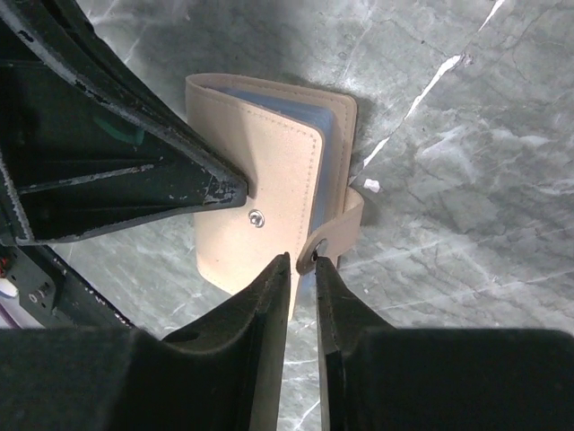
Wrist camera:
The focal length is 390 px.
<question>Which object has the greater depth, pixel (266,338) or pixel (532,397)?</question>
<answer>pixel (266,338)</answer>
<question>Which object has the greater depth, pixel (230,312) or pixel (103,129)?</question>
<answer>pixel (103,129)</answer>
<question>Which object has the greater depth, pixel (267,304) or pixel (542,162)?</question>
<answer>pixel (542,162)</answer>
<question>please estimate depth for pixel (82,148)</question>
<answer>5.6 in</answer>
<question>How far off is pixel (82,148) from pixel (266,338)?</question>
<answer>4.0 in</answer>
